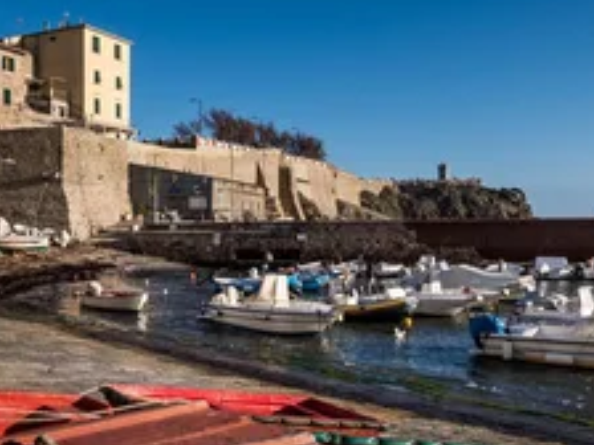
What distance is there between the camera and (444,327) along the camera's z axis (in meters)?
26.1

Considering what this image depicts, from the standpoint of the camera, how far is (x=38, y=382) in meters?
10.2

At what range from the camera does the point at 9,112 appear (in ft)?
166

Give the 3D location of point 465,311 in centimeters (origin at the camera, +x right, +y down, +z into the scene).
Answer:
(557, 304, 2885)

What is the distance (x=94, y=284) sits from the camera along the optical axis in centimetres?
3022

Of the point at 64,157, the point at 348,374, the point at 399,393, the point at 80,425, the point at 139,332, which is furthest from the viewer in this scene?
the point at 64,157

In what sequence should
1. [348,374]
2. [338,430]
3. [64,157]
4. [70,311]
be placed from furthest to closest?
[64,157]
[70,311]
[348,374]
[338,430]

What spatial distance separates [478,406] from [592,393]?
365cm

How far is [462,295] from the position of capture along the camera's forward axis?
2770cm

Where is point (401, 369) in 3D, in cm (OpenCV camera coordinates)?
(215, 311, 1775)

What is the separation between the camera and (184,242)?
4471cm

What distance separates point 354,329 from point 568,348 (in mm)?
8058

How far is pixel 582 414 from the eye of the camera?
1334cm

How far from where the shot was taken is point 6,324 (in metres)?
19.1

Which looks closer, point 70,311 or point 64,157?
point 70,311

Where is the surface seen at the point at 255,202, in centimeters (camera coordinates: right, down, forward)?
(-309, -132, 6109)

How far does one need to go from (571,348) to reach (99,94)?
150 ft

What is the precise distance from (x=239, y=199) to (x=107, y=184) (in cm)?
1245

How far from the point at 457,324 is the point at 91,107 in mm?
37020

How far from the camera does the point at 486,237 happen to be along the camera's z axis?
164ft

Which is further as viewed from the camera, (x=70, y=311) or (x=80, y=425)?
(x=70, y=311)

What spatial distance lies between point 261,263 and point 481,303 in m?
17.0
